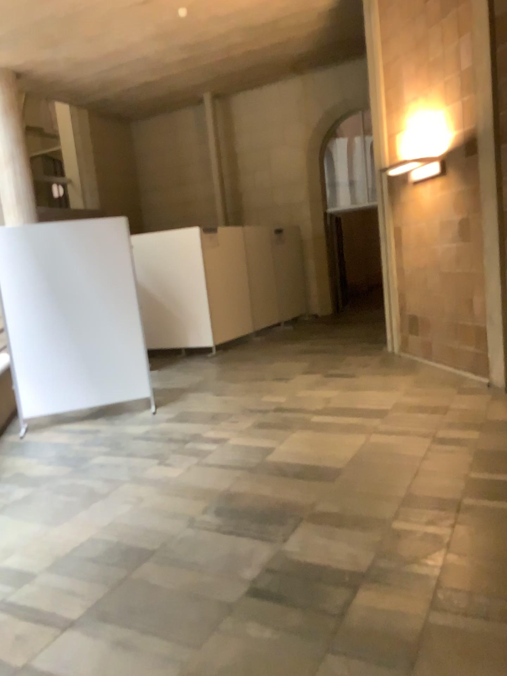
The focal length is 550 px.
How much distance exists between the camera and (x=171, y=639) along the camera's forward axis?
7.07ft

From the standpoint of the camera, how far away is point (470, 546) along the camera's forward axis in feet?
8.43

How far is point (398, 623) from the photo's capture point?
2.12m

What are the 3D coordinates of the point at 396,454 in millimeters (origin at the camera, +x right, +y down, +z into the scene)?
(970, 810, 3781)

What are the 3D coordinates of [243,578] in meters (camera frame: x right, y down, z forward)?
(-0.05, 1.10, 2.51)

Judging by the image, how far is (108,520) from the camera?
322 centimetres

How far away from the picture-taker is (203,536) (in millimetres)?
2926

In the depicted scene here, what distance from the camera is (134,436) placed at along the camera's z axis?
4758 mm

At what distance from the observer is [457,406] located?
4574 mm

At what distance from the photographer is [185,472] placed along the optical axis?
3822mm

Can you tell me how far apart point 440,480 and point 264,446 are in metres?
1.36

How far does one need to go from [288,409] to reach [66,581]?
266 cm

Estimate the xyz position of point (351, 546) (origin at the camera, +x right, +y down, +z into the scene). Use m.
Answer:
(0.47, 1.03, 2.69)

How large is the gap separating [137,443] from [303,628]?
2.68 metres

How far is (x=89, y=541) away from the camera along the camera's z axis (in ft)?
9.82

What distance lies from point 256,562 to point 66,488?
5.68 feet
